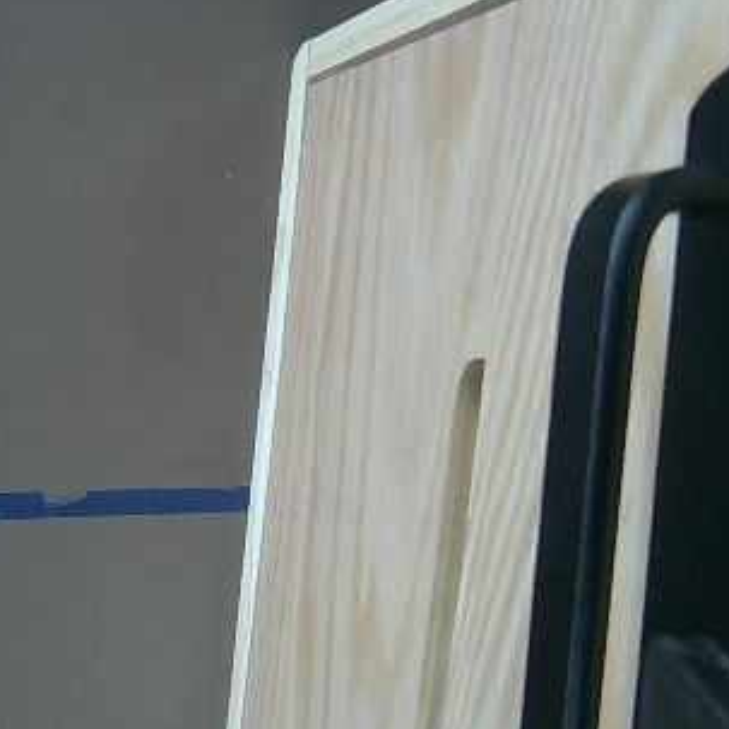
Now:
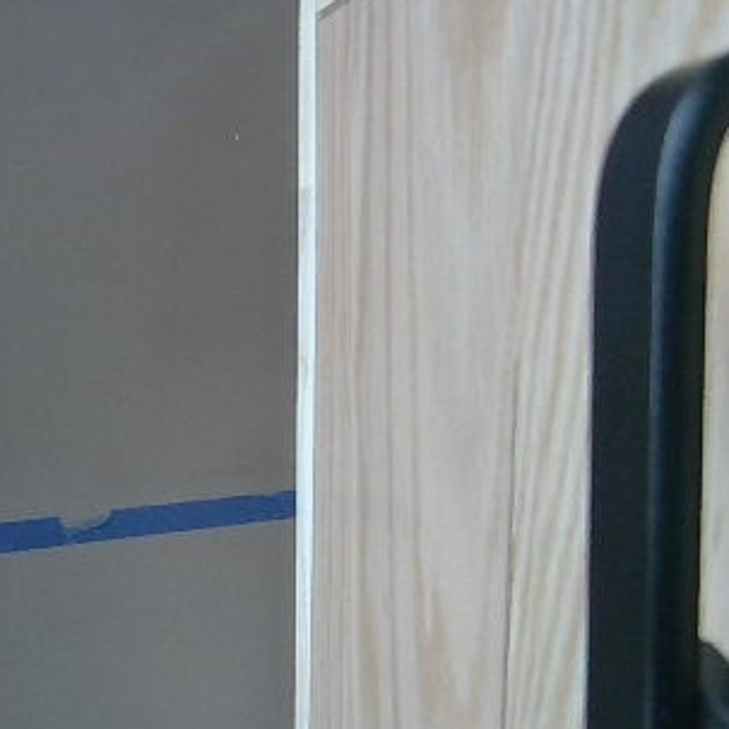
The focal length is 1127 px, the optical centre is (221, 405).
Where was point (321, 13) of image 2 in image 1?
[312, 79]
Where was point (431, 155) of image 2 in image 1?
[400, 210]
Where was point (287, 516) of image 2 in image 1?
[240, 508]
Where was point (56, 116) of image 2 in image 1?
[74, 142]
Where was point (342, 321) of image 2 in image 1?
[307, 341]
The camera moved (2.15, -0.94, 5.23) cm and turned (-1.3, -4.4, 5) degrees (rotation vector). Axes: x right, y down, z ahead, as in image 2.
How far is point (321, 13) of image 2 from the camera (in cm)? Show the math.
In image 1: (312, 79)
Lens distortion: small
Without the rotation = (312, 79) rotated by (1.3, 4.4, -5) degrees = (370, 38)
Disparity in x = 370 - 321 = 49 px
Pixels from centre = 370 - 221 = 149 px
Depth = (focal length · move right - pixels from centre · move ahead) / disparity = (1127 · 2.15 - 149 · 5.23) / 49 = (2423.05 - 779.27) / 49 = 1643.78 / 49 = 33.5 cm
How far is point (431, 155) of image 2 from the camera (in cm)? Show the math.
In image 1: (400, 210)
Lens distortion: small
Without the rotation = (400, 210) rotated by (1.3, 4.4, -5) degrees = (472, 161)
Disparity in x = 472 - 431 = 41 px
Pixels from centre = 472 - 221 = 251 px
Depth = (focal length · move right - pixels from centre · move ahead) / disparity = (1127 · 2.15 - 251 · 5.23) / 41 = (2423.05 - 1312.73) / 41 = 1110.32 / 41 = 27.1 cm
